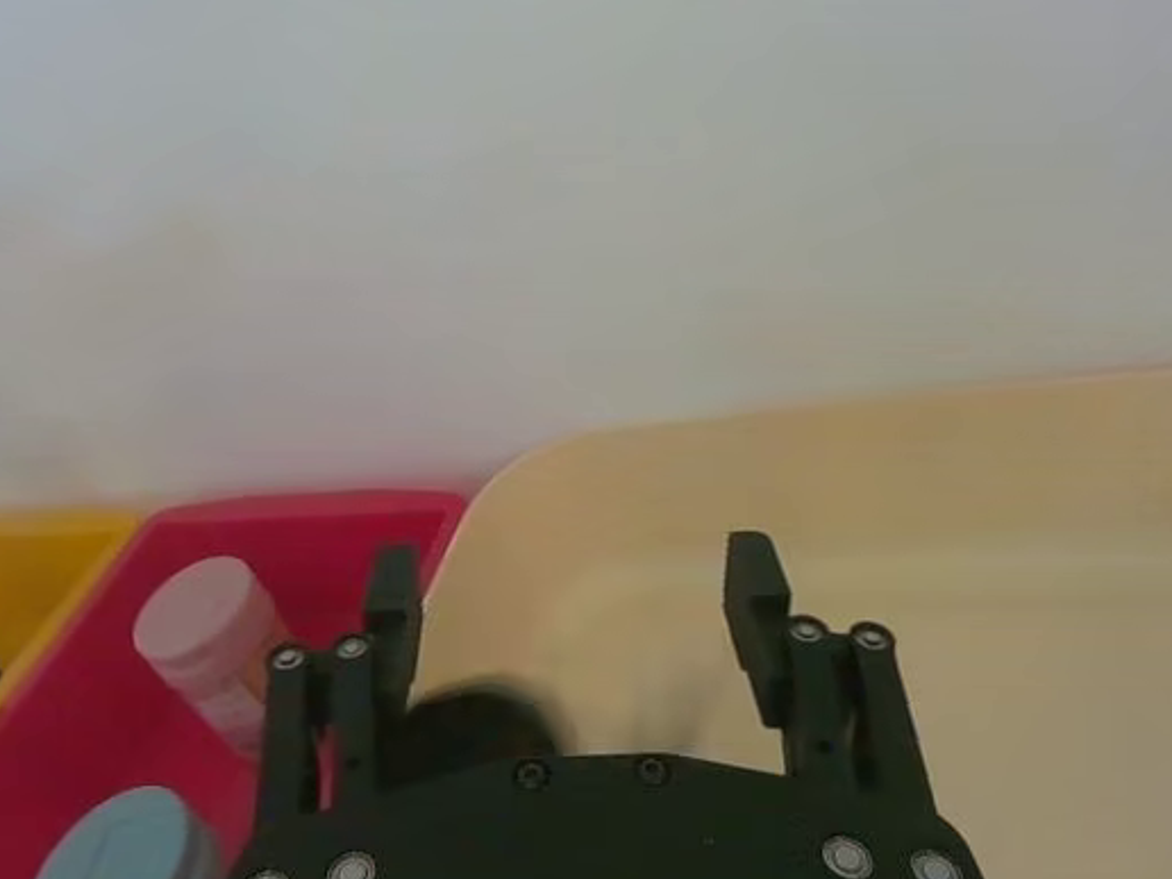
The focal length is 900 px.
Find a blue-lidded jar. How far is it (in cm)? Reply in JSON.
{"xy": [137, 859], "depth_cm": 26.1}
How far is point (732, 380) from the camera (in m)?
0.33
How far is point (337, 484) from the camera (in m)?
0.44
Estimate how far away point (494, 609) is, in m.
0.36
